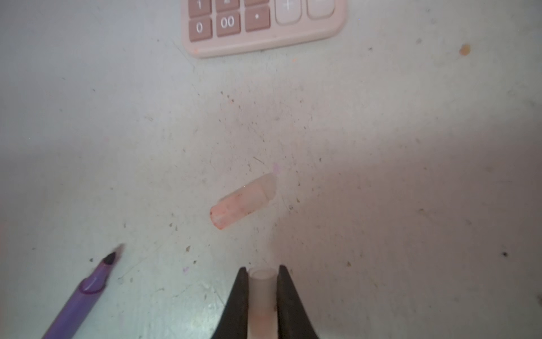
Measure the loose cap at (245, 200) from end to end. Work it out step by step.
Physical size ~ 5.1 cm
Edges: (211, 220), (276, 183)
Size in the image = sqrt((276 - 211)**2 + (220 - 183)**2) = 75 px
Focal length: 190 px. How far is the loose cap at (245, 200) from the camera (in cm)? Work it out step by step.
Distance from the camera = focal length * physical size / size in the image = 190 * 5.1 / 75 = 12.9 cm
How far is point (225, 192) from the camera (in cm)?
13.2
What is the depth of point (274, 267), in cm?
11.9
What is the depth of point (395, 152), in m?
0.12
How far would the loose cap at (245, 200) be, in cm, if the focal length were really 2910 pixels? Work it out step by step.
Distance from the camera = focal length * physical size / size in the image = 2910 * 5.1 / 75 = 197.9 cm
